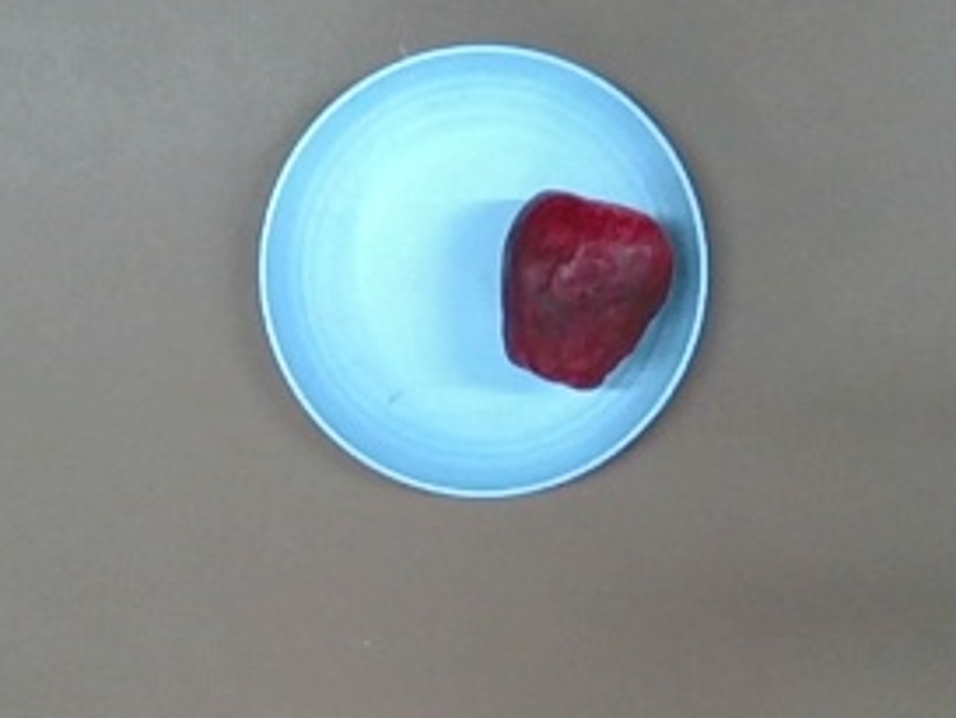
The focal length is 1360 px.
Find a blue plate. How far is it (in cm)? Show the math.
Pixel: (404, 187)
Edges: (483, 47), (483, 495)
Apparent span = 495 − 47 = 448 px
Actual span ≈ 19.9 cm
Distance = focal length × actual span / apparent span = 1360 × 19.9 / 448 = 60.4 cm
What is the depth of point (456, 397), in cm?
63.6
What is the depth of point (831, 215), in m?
0.61
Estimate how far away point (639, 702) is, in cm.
66.5
